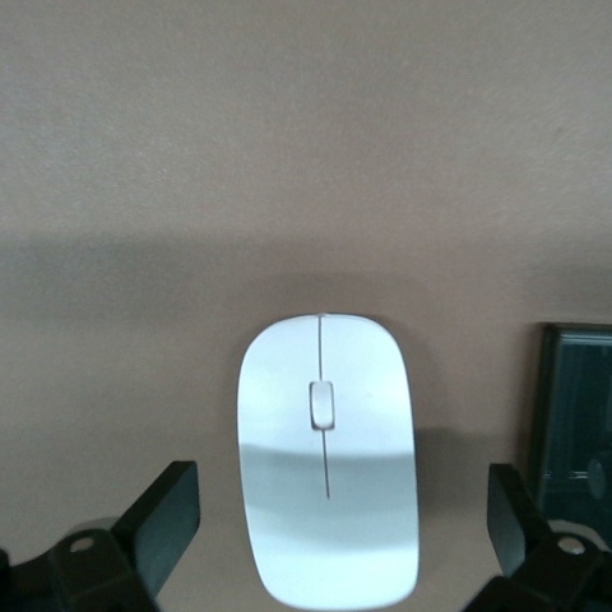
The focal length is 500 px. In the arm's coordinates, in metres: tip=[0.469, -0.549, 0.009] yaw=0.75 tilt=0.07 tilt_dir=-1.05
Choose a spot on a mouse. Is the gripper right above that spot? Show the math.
Mouse: at (329, 457)
Spot straight below the gripper: (344, 498)
Error right in the image ≈ -0.003 m
Error up in the image ≈ 0.018 m
Image right, in the arm's axes = (cos(yaw), sin(yaw)) = (cos(0.75), sin(0.75)) = (0.732, 0.682)
Image up, in the arm's axes = (-sin(yaw), cos(yaw)) = (-0.682, 0.732)
Move = error right × image right + error up × image up = -0.003 × (0.732, 0.682) + 0.018 × (-0.682, 0.732) = (-0.014, 0.011) m
New position = tip + move = (0.469, -0.549) + (-0.014, 0.011) = (0.455, -0.538) m
Length of the move = √((-0.014)² + 0.011²) = 0.018 m
Lined up (within 0.02 m)? 0.018 < 0.02, so yes
